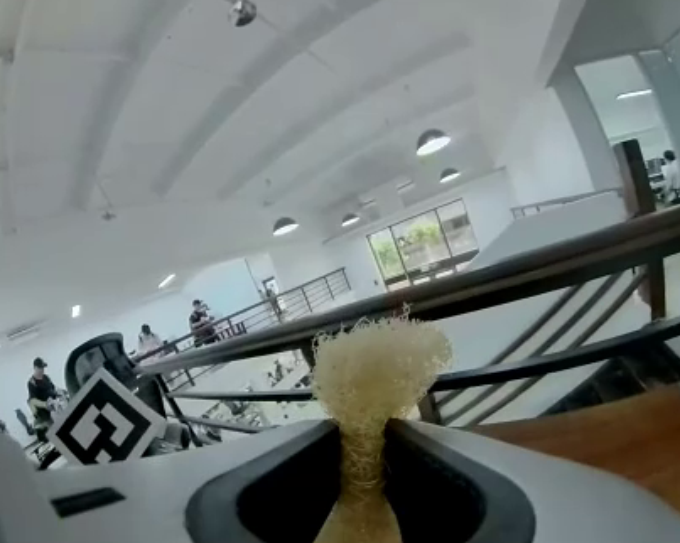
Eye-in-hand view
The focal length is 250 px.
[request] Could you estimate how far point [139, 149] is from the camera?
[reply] Approximately 298.0 cm.
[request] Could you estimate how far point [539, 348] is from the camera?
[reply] Approximately 154.3 cm.
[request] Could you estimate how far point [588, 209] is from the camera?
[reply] Approximately 133.1 cm.
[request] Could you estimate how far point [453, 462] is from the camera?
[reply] Approximately 5.9 cm.
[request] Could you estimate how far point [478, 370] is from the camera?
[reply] Approximately 49.2 cm.
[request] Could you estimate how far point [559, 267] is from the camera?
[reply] Approximately 35.2 cm.
